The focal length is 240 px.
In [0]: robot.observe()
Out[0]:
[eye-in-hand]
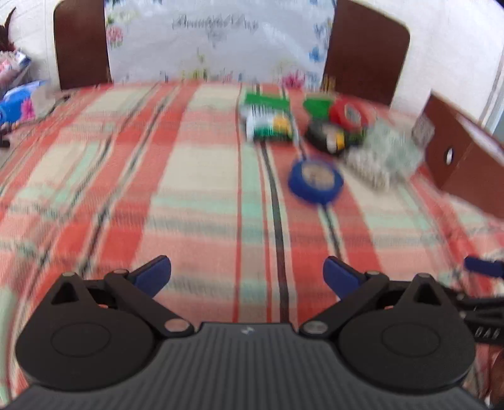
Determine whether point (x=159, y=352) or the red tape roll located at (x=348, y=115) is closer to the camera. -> point (x=159, y=352)
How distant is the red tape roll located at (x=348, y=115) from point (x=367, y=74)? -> roughly 221 millimeters
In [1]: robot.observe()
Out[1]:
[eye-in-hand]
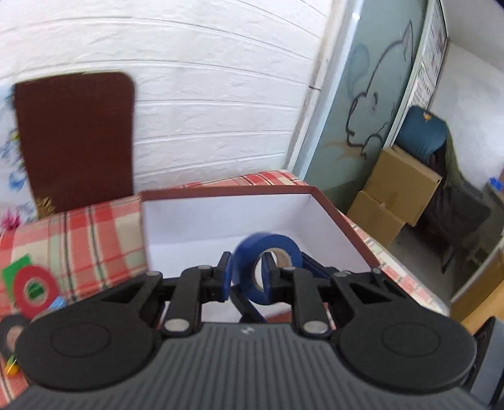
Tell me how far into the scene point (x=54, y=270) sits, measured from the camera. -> roughly 235 millimeters
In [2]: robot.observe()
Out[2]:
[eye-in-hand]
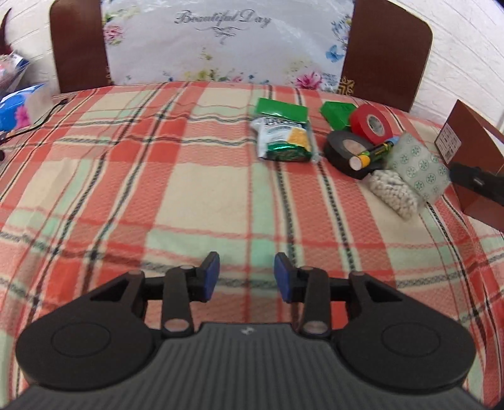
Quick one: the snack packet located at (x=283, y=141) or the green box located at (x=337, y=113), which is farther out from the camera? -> the green box
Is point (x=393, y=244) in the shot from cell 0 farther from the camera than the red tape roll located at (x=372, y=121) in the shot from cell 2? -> no
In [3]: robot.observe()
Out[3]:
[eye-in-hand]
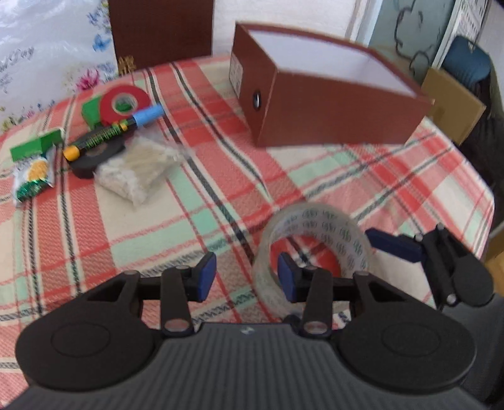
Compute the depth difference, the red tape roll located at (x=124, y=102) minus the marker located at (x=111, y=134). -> roughly 34 millimeters
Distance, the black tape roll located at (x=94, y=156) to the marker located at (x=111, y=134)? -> roughly 31 millimeters
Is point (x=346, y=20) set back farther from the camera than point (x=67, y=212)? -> yes
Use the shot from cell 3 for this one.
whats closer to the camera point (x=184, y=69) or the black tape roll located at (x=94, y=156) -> the black tape roll located at (x=94, y=156)
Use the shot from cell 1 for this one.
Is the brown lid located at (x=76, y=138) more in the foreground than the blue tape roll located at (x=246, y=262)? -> no
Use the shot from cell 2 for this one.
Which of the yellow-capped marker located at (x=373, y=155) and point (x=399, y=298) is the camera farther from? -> the yellow-capped marker located at (x=373, y=155)
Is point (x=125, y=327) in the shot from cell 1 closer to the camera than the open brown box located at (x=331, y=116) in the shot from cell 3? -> yes
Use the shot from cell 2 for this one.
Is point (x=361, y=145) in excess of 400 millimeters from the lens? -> no
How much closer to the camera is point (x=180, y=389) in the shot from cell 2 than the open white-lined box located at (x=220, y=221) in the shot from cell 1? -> 303 millimeters
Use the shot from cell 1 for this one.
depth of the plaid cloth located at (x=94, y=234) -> roughly 303 millimeters
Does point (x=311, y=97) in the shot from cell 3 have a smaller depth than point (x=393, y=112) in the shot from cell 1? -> yes
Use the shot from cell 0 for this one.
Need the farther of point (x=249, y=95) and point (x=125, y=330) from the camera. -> point (x=249, y=95)
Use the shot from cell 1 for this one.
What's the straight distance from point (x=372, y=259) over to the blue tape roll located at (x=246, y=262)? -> roughly 222 millimeters
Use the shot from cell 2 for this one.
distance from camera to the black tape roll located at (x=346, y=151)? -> roughly 238 millimeters
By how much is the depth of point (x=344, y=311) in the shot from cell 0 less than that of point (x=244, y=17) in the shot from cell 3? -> 336 millimeters
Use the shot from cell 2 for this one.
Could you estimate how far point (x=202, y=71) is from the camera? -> roughly 384 millimeters
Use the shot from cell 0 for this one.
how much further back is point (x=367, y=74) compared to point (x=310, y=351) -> roughly 364 millimeters
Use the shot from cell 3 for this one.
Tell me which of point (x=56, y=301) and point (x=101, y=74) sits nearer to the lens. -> point (x=56, y=301)
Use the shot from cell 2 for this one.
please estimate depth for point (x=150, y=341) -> roughly 50 millimeters
